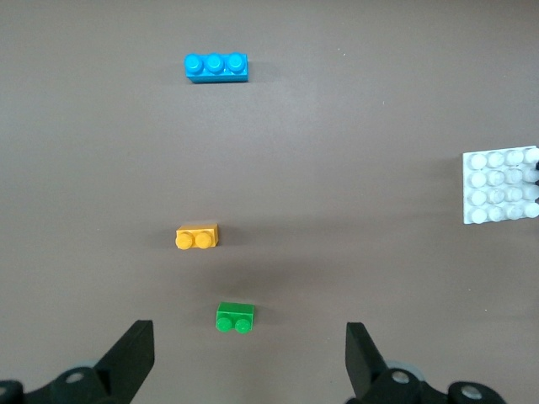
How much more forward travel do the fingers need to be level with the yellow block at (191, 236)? Approx. 36.9 cm
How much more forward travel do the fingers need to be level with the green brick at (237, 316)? Approx. 38.6 cm
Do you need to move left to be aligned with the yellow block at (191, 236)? Yes
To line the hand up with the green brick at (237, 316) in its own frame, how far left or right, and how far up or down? Left by 5.1 cm, down by 16.3 cm
